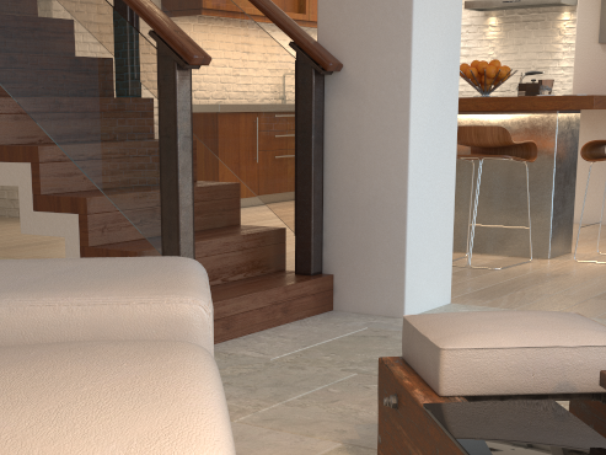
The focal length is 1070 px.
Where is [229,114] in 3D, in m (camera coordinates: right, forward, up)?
(-0.33, 4.87, 0.49)

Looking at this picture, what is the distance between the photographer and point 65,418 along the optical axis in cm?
151

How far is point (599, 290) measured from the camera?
5.26 m

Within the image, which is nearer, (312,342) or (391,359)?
(391,359)

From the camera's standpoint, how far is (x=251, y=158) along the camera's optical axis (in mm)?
4825

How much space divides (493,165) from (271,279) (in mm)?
2398

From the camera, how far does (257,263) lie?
15.3 feet

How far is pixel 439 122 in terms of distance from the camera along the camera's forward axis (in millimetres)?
4679

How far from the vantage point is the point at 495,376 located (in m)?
2.11

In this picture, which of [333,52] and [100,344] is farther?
[333,52]

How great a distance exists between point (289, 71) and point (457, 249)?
2.37 m

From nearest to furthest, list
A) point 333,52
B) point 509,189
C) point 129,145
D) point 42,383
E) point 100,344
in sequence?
point 42,383
point 100,344
point 129,145
point 333,52
point 509,189

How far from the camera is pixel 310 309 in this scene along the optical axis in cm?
456

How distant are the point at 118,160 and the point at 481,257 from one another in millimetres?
3000

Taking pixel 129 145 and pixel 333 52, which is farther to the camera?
pixel 333 52

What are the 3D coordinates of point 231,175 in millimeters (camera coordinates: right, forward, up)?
(-638, 9656, 454)

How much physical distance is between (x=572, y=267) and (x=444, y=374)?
4132 millimetres

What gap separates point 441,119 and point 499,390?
8.85 feet

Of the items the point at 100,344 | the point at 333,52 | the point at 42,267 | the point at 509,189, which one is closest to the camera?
the point at 100,344

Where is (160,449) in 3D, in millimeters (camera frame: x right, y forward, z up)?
(-196, 1443, -304)

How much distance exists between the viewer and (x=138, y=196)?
403 cm

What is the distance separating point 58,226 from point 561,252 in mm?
3416

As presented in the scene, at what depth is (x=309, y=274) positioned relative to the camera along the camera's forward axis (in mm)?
4667
